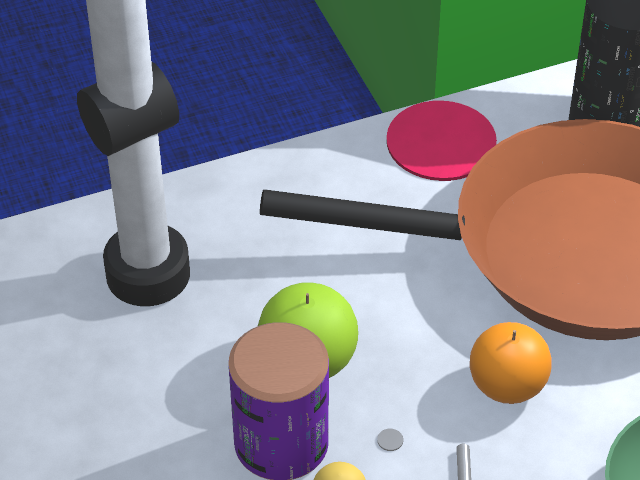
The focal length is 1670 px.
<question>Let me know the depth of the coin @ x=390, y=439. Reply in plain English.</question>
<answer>The coin @ x=390, y=439 has a depth from the camera of 1.31 m.</answer>
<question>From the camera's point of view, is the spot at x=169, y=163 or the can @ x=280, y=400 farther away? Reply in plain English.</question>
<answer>Of the can @ x=280, y=400 and the spot at x=169, y=163, the camera is farther from the spot at x=169, y=163.</answer>
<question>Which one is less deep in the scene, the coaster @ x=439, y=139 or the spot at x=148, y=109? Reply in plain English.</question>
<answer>For the coaster @ x=439, y=139 versus the spot at x=148, y=109, closer to the camera is the spot at x=148, y=109.</answer>
